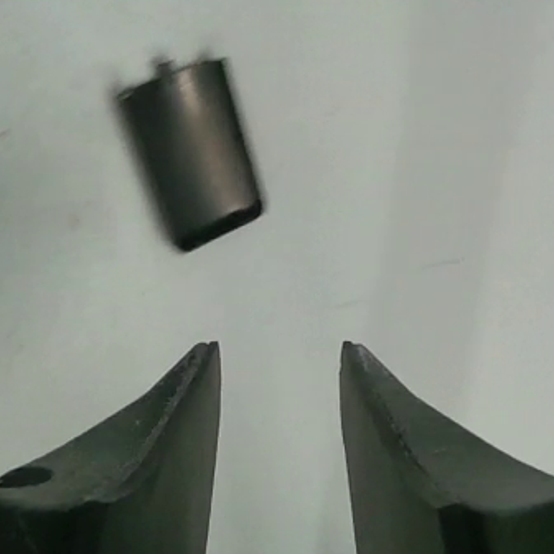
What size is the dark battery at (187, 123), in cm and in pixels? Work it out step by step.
Real span: about 5.9 cm
Endpoints: (164, 63), (228, 231)
Span in the image = sqrt((228 - 164)^2 + (231 - 63)^2) = 180 px
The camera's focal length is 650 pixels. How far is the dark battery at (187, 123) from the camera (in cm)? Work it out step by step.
Depth = focal length * real span / span in the image = 650 * 5.9 / 180 = 21.3 cm
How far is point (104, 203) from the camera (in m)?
0.211
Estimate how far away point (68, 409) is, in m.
0.226
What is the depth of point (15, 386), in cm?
21.3
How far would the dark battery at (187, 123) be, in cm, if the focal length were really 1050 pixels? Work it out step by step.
Depth = focal length * real span / span in the image = 1050 * 5.9 / 180 = 34.4 cm
